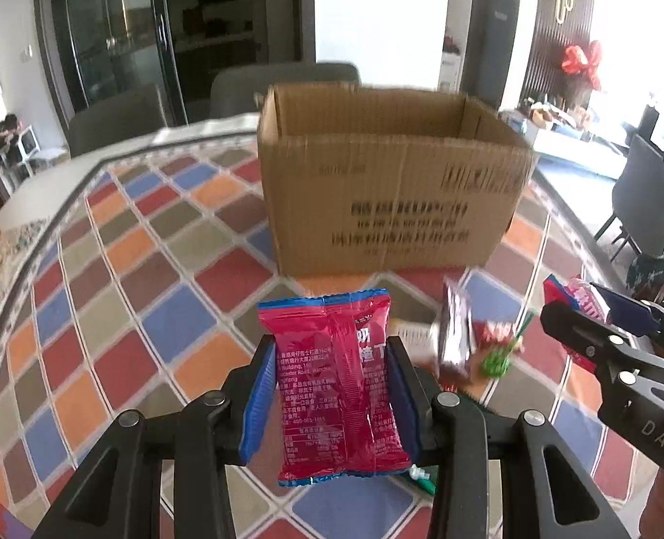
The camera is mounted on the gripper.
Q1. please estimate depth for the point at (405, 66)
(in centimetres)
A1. 113 centimetres

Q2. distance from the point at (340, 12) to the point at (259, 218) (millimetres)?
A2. 1181 millimetres

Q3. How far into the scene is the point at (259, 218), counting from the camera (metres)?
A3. 0.36 metres

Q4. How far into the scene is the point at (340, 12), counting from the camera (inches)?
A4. 36 inches

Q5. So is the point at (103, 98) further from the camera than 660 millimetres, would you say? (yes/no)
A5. yes

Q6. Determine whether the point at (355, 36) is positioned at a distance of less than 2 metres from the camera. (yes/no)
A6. yes

